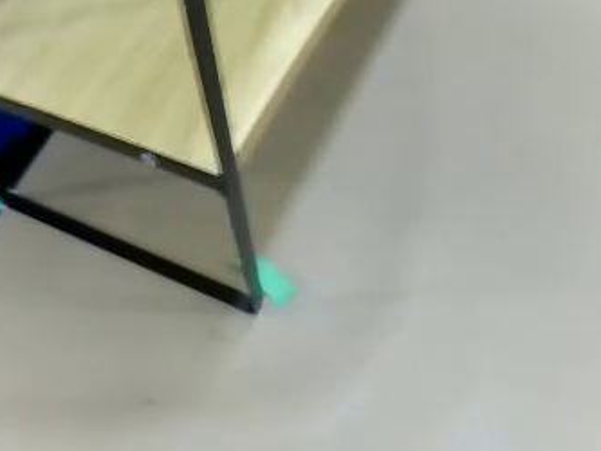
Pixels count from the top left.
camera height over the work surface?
approx. 38.2 centimetres
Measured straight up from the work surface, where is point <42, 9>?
approx. 16.1 centimetres
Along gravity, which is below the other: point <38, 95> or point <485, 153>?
point <485, 153>
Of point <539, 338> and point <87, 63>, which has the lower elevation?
point <539, 338>
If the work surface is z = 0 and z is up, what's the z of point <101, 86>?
approx. 16.0 centimetres
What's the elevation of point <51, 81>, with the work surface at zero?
approx. 16.0 centimetres
